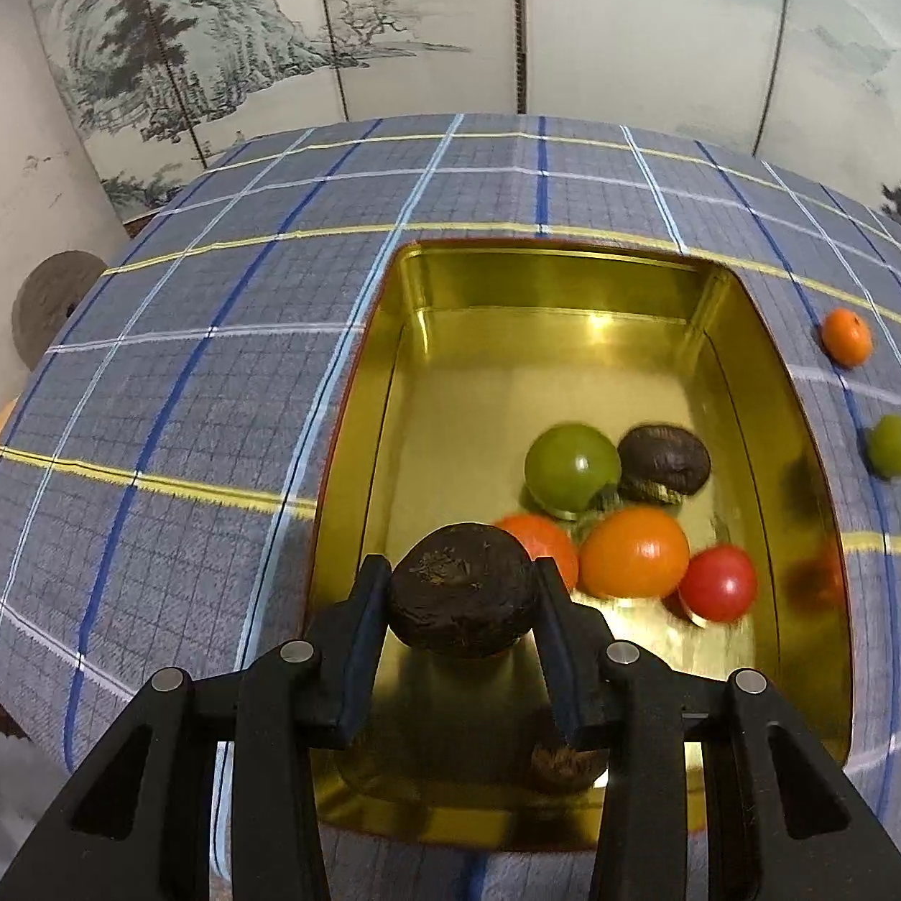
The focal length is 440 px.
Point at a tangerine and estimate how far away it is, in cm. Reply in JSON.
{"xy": [636, 552], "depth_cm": 13.5}
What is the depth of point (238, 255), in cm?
29.6
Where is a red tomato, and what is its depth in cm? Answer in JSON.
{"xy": [716, 588], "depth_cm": 13.0}
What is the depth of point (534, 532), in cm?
14.2
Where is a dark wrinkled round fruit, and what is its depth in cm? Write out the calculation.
Position in the image: (461, 597)
Edge pixels: (391, 583), (536, 596)
Apparent size = √((536 − 391)² + (596 − 583)²) = 146 px
Actual size ≈ 3.5 cm
Depth = focal length × actual size / apparent size = 440 × 3.5 / 146 = 10.5 cm
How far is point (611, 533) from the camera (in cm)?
14.1
